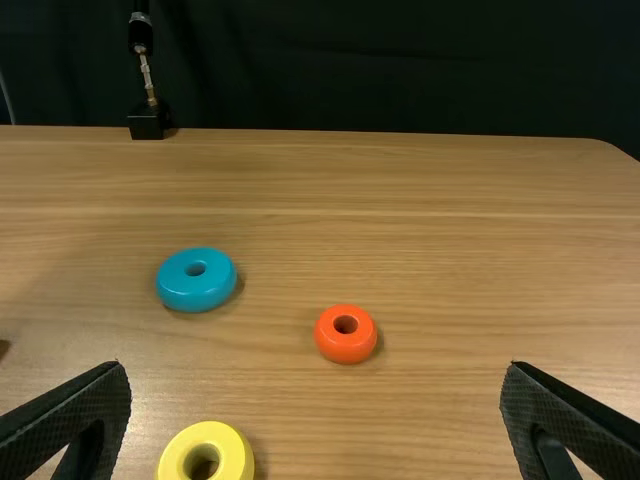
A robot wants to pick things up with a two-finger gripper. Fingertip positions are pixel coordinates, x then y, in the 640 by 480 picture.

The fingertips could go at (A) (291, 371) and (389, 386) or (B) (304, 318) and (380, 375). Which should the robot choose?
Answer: B

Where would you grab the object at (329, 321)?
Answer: [[299, 334], [389, 347]]

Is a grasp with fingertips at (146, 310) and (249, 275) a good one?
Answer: Yes

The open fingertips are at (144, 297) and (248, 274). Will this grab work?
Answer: Yes

